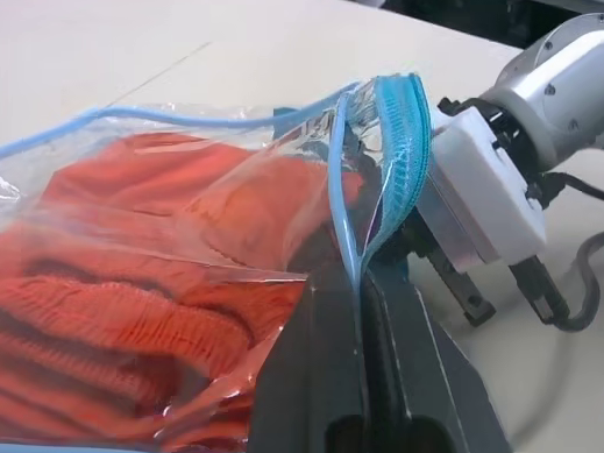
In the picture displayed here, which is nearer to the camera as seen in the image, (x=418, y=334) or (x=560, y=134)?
(x=418, y=334)

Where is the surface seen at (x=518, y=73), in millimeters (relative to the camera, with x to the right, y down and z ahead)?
(103, -73, 217)

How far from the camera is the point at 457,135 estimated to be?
150 mm

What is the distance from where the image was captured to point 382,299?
0.07 meters

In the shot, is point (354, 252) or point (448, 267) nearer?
point (354, 252)

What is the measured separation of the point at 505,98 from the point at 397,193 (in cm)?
13.6

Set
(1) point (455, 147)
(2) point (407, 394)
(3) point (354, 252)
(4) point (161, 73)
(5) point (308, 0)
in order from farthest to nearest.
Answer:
1. (5) point (308, 0)
2. (4) point (161, 73)
3. (1) point (455, 147)
4. (3) point (354, 252)
5. (2) point (407, 394)

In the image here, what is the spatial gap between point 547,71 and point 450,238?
0.10 metres

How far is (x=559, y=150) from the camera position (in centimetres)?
20.5

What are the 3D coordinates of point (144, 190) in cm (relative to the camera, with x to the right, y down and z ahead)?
(-6.4, -1.5, 19.2)

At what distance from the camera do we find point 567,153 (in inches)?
8.26

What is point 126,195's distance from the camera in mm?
189

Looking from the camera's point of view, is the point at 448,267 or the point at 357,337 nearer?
the point at 357,337

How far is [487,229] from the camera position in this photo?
15.9cm

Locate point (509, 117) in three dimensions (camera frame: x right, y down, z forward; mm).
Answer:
(93, -49, 204)

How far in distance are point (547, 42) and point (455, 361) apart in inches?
8.39

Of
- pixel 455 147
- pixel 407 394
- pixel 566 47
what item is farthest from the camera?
pixel 566 47

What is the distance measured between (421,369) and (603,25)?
22.7 centimetres

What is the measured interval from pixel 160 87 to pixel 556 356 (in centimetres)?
37.6

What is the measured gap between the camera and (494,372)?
217mm

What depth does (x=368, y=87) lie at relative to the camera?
0.463 feet

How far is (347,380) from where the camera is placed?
61 millimetres

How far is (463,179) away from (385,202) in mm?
63
